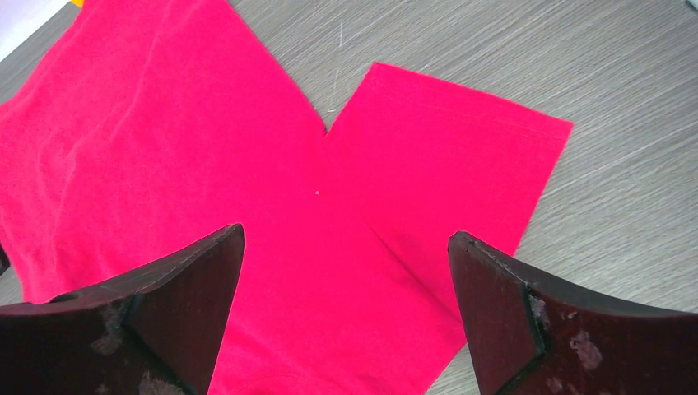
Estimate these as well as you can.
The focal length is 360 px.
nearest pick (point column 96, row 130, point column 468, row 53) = Point column 468, row 53.
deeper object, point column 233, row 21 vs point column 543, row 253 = Point column 233, row 21.
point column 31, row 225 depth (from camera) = 0.466 m.
